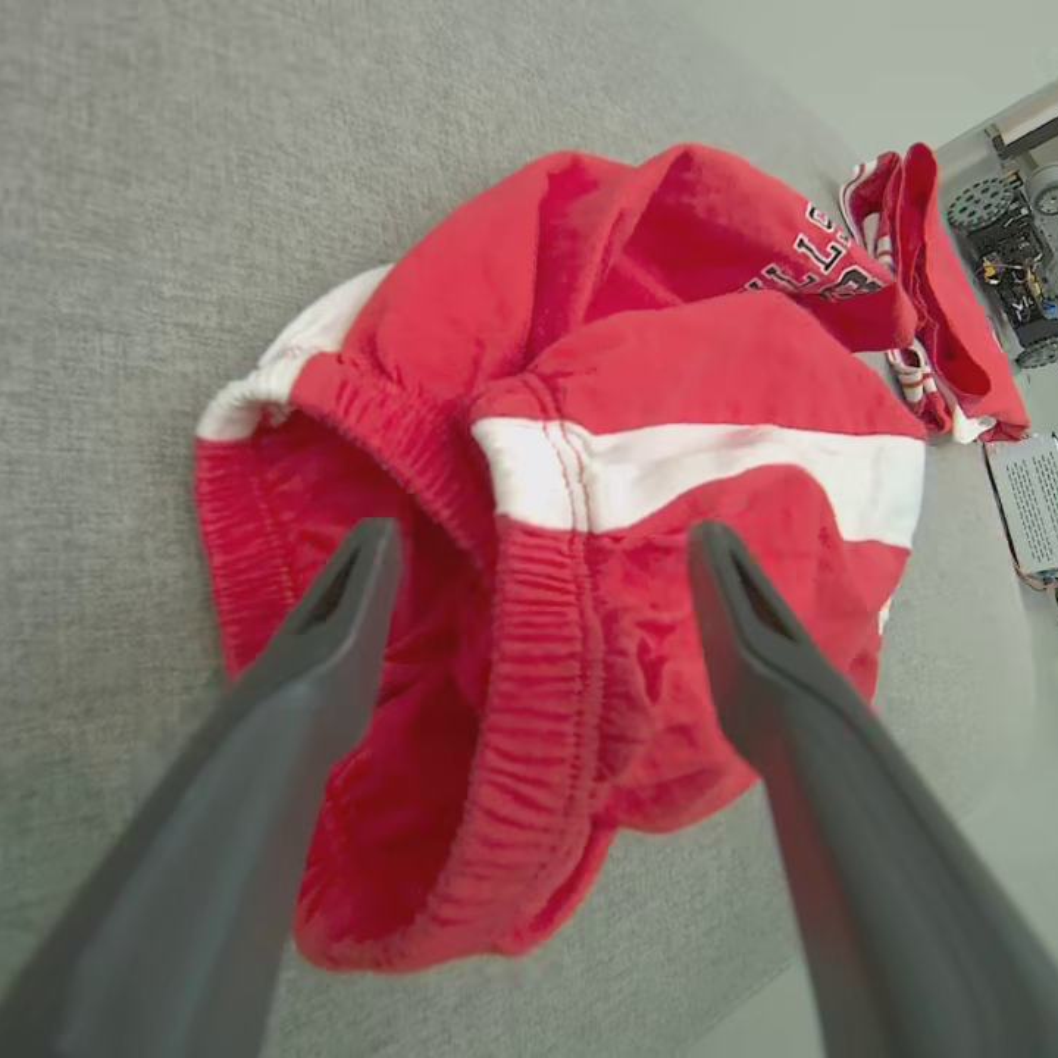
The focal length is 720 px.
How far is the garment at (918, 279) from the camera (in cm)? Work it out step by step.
True span ~ 18.7 cm
Edges: (875, 161), (976, 438)
Span in pixels = sqrt((976 - 875)**2 + (438 - 161)**2) = 295 px
Depth = focal length * true span / span in pixels = 720 * 18.7 / 295 = 45.6 cm
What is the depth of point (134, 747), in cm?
12.2
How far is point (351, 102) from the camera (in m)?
0.188
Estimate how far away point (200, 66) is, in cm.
16.1
